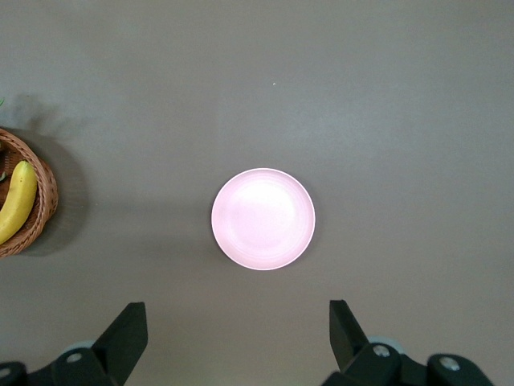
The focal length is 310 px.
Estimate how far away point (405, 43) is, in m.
0.56
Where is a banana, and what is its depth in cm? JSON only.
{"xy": [16, 201], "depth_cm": 56.9}
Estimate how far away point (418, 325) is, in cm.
62.1
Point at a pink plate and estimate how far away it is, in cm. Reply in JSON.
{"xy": [263, 218], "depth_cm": 60.4}
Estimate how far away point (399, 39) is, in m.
0.56
